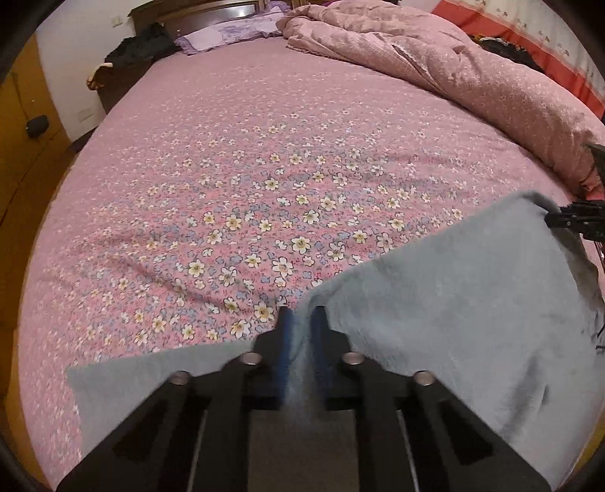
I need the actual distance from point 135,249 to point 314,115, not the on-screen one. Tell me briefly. Just about 241 millimetres.
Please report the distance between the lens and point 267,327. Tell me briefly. Maybe 119 millimetres.
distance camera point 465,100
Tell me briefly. Looks like 318 millimetres.
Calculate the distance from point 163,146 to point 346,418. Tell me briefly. Approximately 315 millimetres.
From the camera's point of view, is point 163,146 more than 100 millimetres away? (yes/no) yes
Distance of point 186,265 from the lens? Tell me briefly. Around 138 millimetres.
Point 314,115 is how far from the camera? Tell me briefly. The depth is 250 millimetres.
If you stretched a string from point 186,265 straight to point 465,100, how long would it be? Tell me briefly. About 557 millimetres, straight-line.
